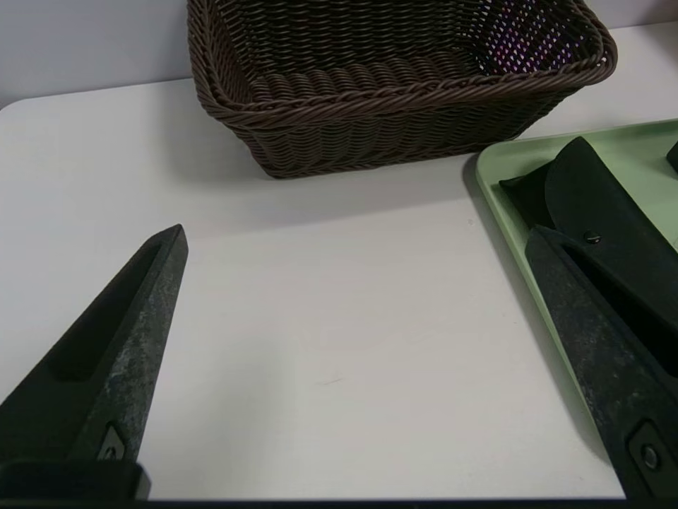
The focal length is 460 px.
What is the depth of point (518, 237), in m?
0.341
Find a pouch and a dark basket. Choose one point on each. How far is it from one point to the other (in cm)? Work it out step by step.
Pouch: at (616, 232), depth ≈ 30.4 cm
Dark basket: at (390, 92), depth ≈ 29.6 cm
Gap in the image plane ≈ 17.8 cm
Depth gap = 30.4 − 29.6 = 0.8 cm
Total distance = √(gap in the image plane² + depth gap²) = √(17.8² + 0.8²) = 17.8 cm
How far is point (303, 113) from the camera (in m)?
0.287
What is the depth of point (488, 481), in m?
0.258
